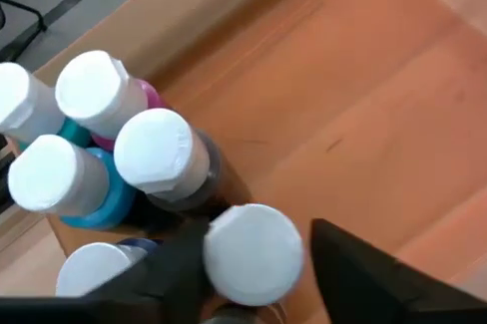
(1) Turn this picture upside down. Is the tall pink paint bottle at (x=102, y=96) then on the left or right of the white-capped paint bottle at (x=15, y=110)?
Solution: Left.
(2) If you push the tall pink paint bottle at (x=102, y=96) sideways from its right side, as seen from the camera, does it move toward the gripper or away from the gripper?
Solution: Away from the gripper.
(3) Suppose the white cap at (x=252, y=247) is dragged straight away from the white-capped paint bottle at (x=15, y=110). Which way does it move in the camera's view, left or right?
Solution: Right.
